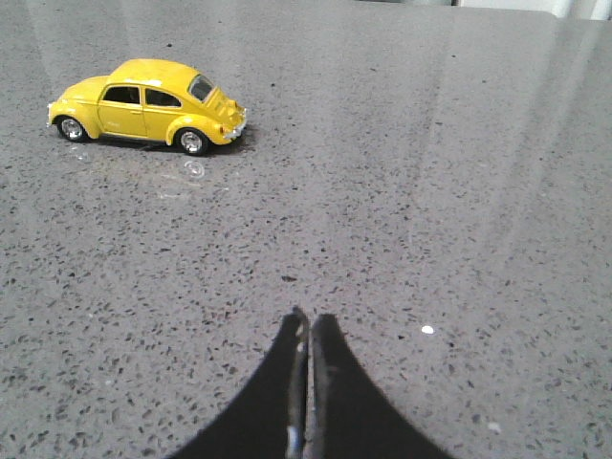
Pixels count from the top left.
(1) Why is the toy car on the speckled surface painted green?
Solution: The toy car is not green; it is yellow.
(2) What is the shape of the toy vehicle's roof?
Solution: The roof of the toy vehicle is rounded, forming a smooth dome-like curve.
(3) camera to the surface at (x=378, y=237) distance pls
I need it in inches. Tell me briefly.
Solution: I'd estimate 8.4 inches.
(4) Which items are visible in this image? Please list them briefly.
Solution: Toy car, speckled surface, dark gripper tips.
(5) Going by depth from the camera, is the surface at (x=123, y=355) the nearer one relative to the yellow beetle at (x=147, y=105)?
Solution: yep
